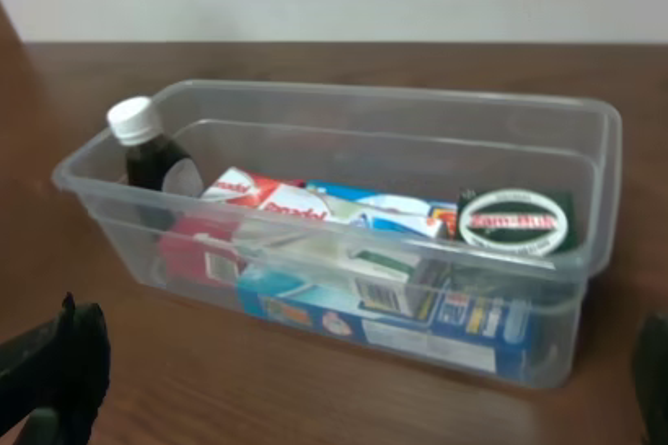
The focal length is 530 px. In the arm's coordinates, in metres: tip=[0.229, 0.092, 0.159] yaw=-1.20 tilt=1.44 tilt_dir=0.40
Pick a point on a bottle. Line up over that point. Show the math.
Bottle: pixel (158, 165)
Where the gripper would land: below the image
Gap right in the image ≈ -0.165 m
Gap up in the image ≈ 0.236 m
Image right, in the arm's axes = (cos(yaw), sin(yaw)) = (cos(-1.20), sin(-1.20)) = (0.362, -0.932)
Image up, in the arm's axes = (-sin(yaw), cos(yaw)) = (0.932, 0.362)
Move = gap right × image right + gap up × image up = -0.165 × (0.362, -0.932) + 0.236 × (0.932, 0.362) = (0.160, 0.239) m
Goal = tip + move = (0.229, 0.092) + (0.160, 0.239) = (0.389, 0.331) m
Length of the move = √(0.160² + 0.239²) = 0.288 m
Already lined up (within 0.02 m)? 0.288 ≥ 0.02, so no
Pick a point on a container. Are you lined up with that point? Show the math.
Container: pixel (413, 142)
Where the gripper would land: below the image
Gap right in the image ≈ 0.005 m
Gap up in the image ≈ 0.247 m
Image right, in the arm's axes = (cos(yaw), sin(yaw)) = (cos(-1.20), sin(-1.20)) = (0.362, -0.932)
Image up, in the arm's axes = (-sin(yaw), cos(yaw)) = (0.932, 0.362)
Move = gap right × image right + gap up × image up = 0.005 × (0.362, -0.932) + 0.247 × (0.932, 0.362) = (0.232, 0.085) m
Goal = tip + move = (0.229, 0.092) + (0.232, 0.085) = (0.461, 0.177) m
Length of the move = √(0.232² + 0.085²) = 0.247 m
Lined up (within 0.02 m)? 0.247 ≥ 0.02, so no
